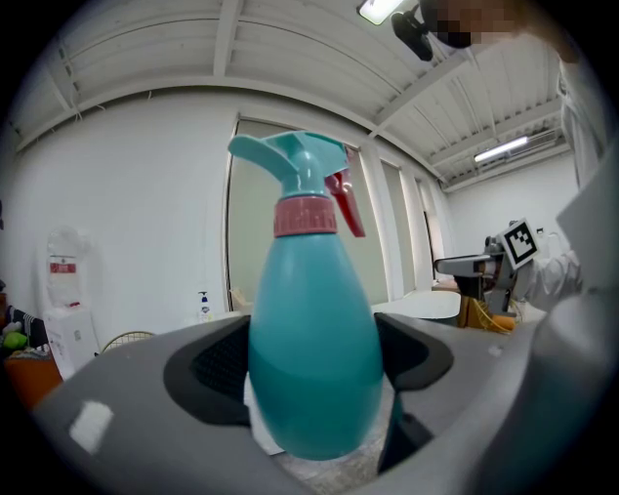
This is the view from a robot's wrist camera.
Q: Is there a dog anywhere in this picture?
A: No, there isn't.
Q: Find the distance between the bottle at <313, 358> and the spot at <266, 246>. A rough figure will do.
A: 107 cm.
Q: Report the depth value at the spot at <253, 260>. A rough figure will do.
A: 101 cm.
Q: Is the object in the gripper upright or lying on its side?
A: It is being held upright.
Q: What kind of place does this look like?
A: It looks like an indoor workspace with white walls, a white beamed ceiling and some robotic equipment.
